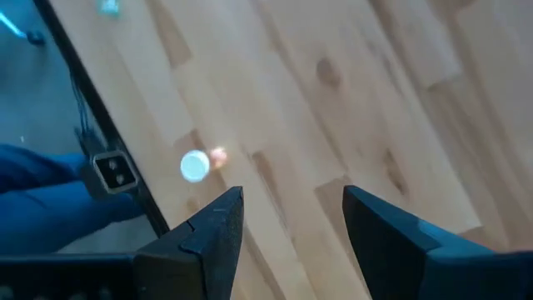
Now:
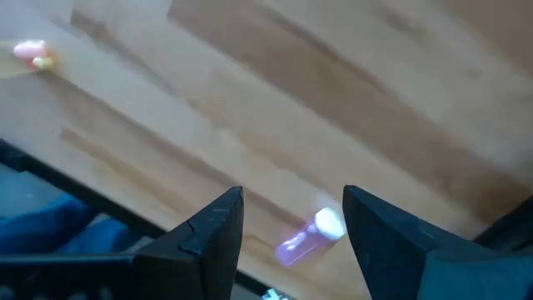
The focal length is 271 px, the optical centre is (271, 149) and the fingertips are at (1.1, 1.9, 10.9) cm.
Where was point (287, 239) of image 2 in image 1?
out of view
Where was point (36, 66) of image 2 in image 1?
[215, 166]
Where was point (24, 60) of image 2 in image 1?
[212, 160]
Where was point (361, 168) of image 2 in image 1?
out of view
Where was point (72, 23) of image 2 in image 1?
[251, 155]
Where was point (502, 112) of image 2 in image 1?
out of view
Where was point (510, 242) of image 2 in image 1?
out of view
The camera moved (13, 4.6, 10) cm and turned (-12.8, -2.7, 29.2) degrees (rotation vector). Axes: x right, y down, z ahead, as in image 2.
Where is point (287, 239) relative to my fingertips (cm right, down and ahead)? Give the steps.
Same point in image 1: out of view, so can't triangulate
Depth by eye ≈ 26.1 cm
Right of the camera = (x − centre x) × depth / focal length = (287 − 271) × 26.1 / 271 = 1.5 cm
Down from the camera = (y − centre y) × depth / focal length = (239 − 149) × 26.1 / 271 = 8.7 cm
From the fingertips = (right, down, depth) − fingertips = (1.5, 8.7, 26.1) − (1.1, 1.9, 10.9) = (0.4, 6.8, 15.2) cm
Would closing now pinch that exact spot? no
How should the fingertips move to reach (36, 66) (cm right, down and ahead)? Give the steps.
Same point in image 1: (215, 166)
Lens distortion: small
With the camera's turn undone = (215, 166) rotated by (12.8, 2.7, -29.2) degrees = (228, 130)
Shift in x = 228 − 36 = 192 px
Pixels from centre = 228 − 271 = -43 px
Depth = (focal length × move right − pixels from centre × move ahead) / shift = (271 × 13 − (-43) × 10) / 192 = (3523 − (-430)) / 192 = 3953 / 192 = 20.6 cm
Right of the camera ≈ -18.2 cm
Down from the camera ≈ -6.5 cm
From the fingertips = (right, down, depth) − fingertips = (-18.2, -6.5, 20.6) − (1.1, 1.9, 10.9) = (-19.3, -8.4, 9.7) cm
Would closing now pinch that exact spot? no
